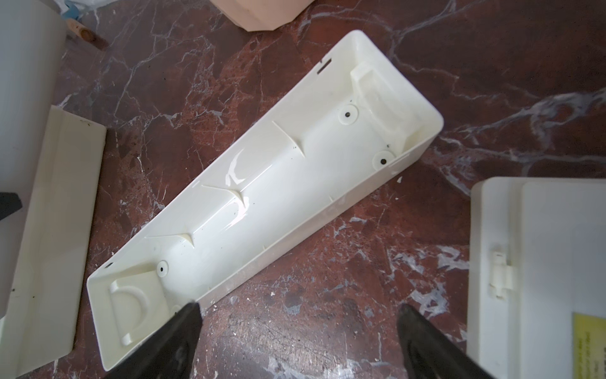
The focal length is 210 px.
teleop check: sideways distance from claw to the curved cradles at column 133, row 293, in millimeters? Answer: Roughly 191 millimeters to the left for the curved cradles at column 133, row 293.
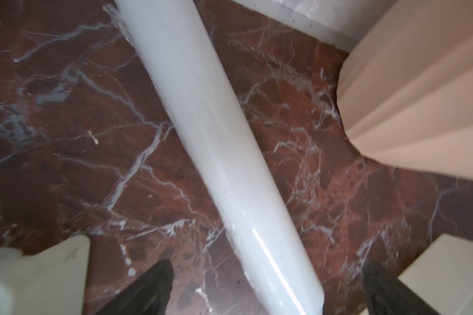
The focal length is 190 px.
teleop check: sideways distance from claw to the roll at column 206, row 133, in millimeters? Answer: Roughly 44 millimeters to the left for the roll at column 206, row 133.
